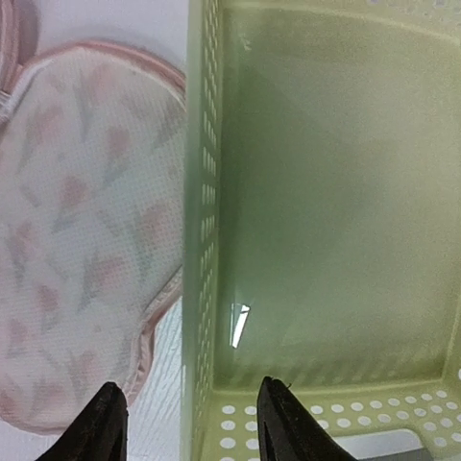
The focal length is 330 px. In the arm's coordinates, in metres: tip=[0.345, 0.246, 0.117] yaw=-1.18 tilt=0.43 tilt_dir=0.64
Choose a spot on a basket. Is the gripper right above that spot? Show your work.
Basket: pixel (346, 186)
Going straight down, the gripper lands at: (212, 305)
Gap right in the picture ~ 0.086 m
Gap up in the picture ~ 0.075 m
Picture right, in the arm's axes = (cos(yaw), sin(yaw)) = (cos(-1.18), sin(-1.18)) = (0.381, -0.925)
Picture up, in the arm's axes = (-sin(yaw), cos(yaw)) = (0.925, 0.381)
Move = gap right * picture right + gap up * picture up = 0.086 * (0.381, -0.925) + 0.075 * (0.925, 0.381) = (0.102, -0.051) m
New position = tip + move = (0.345, 0.246) + (0.102, -0.051) = (0.447, 0.195) m
Distance to move = sqrt(0.102**2 + (-0.051)**2) = 0.114 m
Lined up (within 0.02 m)? 0.114 >= 0.02, so no
